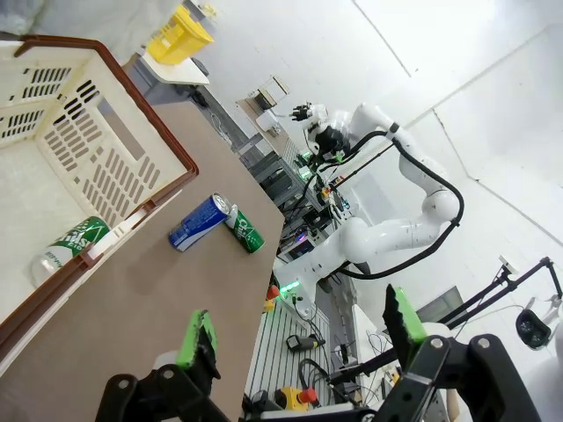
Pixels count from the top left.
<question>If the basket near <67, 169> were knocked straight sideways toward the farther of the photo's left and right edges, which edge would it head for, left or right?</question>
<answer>right</answer>
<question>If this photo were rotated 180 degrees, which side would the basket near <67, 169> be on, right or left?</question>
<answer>right</answer>
